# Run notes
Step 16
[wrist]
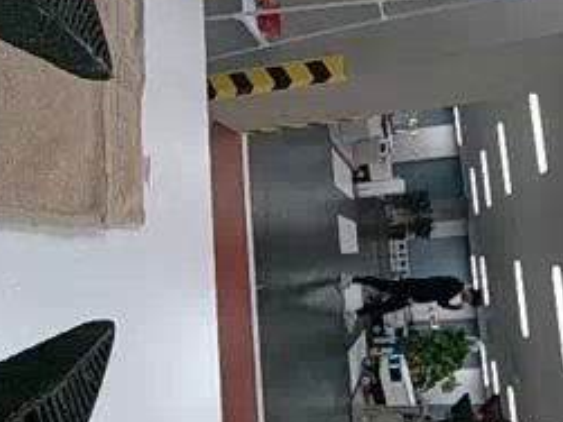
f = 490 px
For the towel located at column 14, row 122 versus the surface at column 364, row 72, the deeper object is the surface at column 364, row 72.
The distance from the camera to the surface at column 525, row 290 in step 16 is 7.56m.
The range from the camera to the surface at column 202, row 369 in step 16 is 0.56m.
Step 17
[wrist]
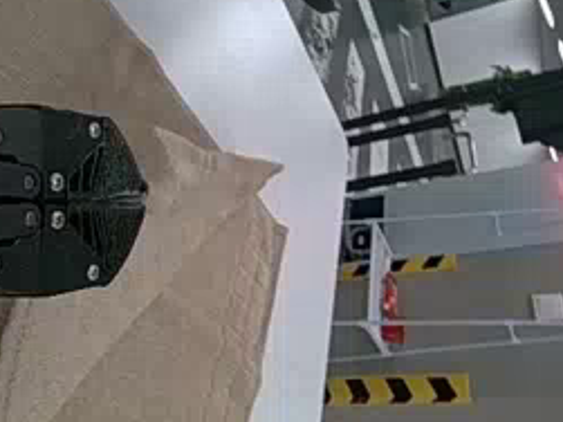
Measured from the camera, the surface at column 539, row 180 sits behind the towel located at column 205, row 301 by 2.09m.
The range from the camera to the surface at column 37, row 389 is 0.27m.
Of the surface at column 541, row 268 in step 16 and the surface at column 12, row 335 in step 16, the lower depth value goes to the surface at column 12, row 335 in step 16.
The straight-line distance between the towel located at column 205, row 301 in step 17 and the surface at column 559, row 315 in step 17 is 2.05m.
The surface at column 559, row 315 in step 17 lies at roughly 2.01m from the camera.
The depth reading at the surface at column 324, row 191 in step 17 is 0.73m.
